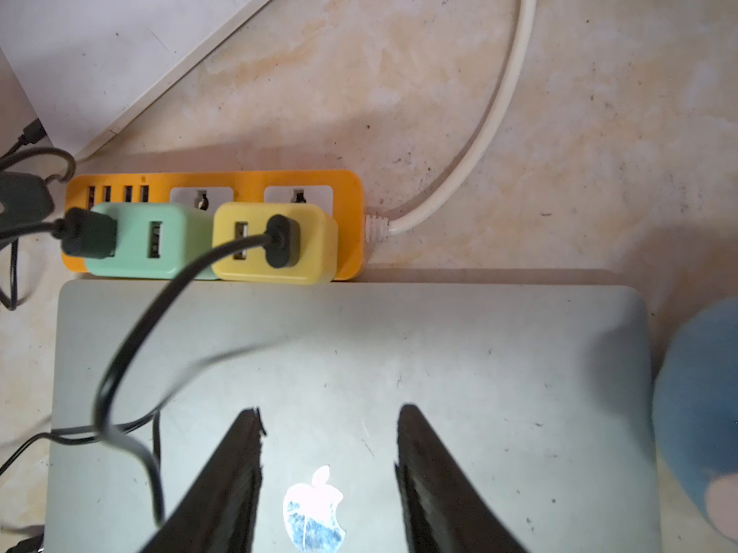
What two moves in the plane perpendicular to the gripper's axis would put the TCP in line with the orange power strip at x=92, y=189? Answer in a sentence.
Go 0.128 meters to the left and 0.029 meters up.

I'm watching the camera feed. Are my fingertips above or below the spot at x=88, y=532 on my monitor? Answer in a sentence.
In the shot, the fingertips are above the spot at x=88, y=532.

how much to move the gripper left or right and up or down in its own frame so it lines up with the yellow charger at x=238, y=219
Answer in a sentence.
The sideways and vertical offset from the gripper's axis to the yellow charger at x=238, y=219 is 0.032 meters to the left and 0.040 meters up.

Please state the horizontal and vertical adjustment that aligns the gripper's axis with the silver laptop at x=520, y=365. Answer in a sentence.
The alignment correction needed for the silver laptop at x=520, y=365 in the gripper frame is 0.090 meters to the right and 0.030 meters down.

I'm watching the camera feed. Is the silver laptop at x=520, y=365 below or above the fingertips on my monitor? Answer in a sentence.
The silver laptop at x=520, y=365 appears above the fingertips in the picture.

